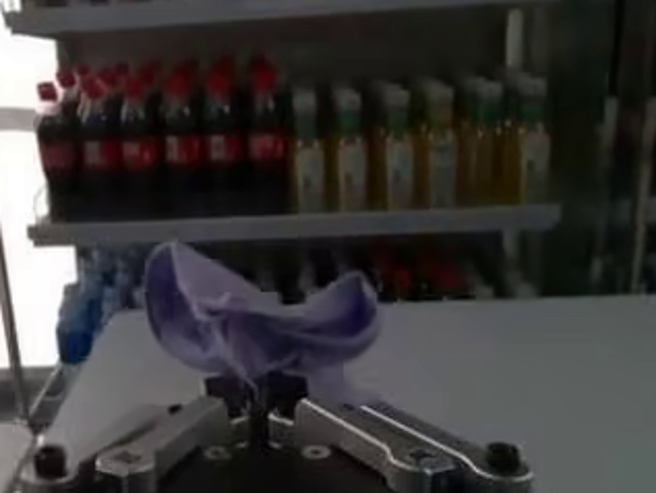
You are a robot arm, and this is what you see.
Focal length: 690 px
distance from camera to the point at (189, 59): 1.4 m
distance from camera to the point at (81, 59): 1.4 m
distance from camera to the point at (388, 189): 1.2 m
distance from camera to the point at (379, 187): 1.2 m
